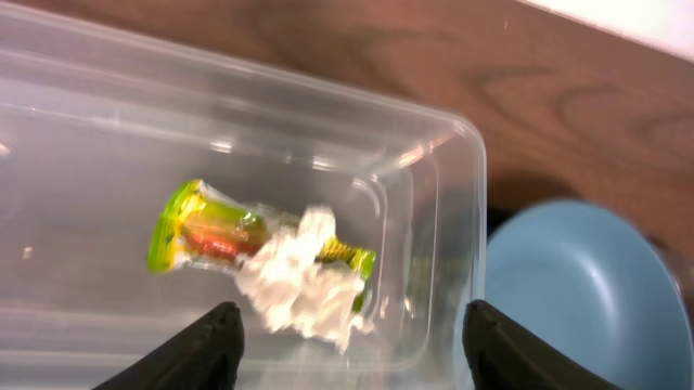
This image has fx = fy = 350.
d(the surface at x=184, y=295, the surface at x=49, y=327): 7.1 centimetres.
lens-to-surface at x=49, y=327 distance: 19.4 centimetres.
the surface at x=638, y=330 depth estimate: 27.8 centimetres.
